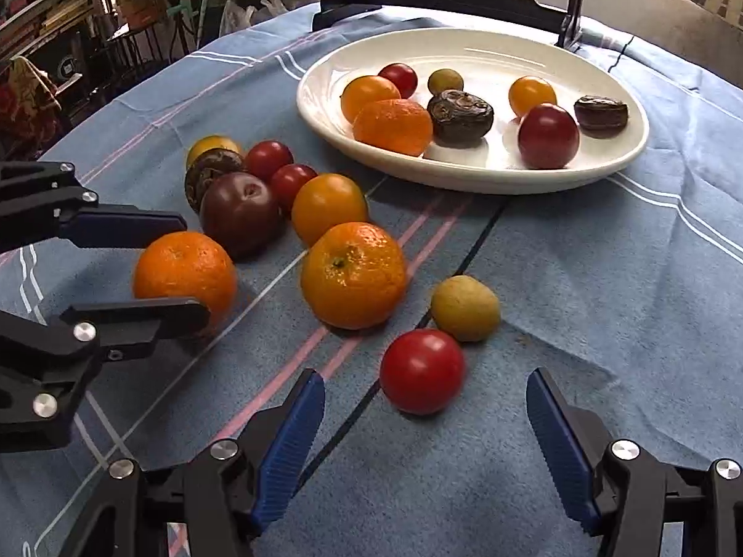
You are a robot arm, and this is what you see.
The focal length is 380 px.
Between the plate @ (487, 60) and the dark wrinkled brown fruit @ (460, 115), the one closer to the camera is the dark wrinkled brown fruit.
The physical width of the red tomato @ (422, 368) comes out to 29 mm.
